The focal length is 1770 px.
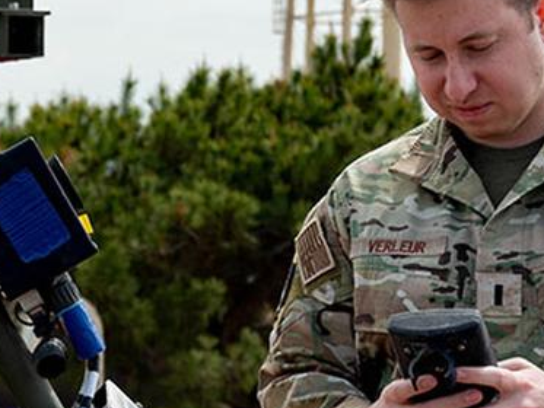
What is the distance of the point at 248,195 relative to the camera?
10.4 m

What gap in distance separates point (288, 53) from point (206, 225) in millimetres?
19552

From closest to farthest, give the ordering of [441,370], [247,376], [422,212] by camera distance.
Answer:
[441,370], [422,212], [247,376]

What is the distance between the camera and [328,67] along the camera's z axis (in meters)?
11.7

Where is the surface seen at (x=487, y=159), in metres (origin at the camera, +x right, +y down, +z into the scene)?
(0.30, -0.06, 2.44)

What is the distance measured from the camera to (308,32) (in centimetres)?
2859

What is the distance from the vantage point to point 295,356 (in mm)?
2427

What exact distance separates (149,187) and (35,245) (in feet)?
27.0

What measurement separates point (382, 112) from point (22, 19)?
28.8 ft

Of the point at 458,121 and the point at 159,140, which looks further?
the point at 159,140

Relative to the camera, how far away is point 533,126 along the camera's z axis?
2.41 meters

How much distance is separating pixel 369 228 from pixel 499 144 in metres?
0.21

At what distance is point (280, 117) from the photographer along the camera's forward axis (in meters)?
11.4

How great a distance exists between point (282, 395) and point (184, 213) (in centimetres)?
797

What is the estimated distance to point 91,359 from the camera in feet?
7.16

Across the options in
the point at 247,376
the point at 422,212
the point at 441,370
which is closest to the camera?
the point at 441,370

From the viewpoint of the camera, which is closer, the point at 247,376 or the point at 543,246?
the point at 543,246

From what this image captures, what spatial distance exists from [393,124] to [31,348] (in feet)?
26.9

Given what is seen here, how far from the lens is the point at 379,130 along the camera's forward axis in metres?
10.5

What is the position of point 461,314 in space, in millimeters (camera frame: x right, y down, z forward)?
(214, 124, 2016)

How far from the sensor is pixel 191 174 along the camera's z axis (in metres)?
10.8

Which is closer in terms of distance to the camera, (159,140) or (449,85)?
(449,85)

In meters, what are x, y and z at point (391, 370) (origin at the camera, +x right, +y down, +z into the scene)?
(0.16, 0.22, 2.38)
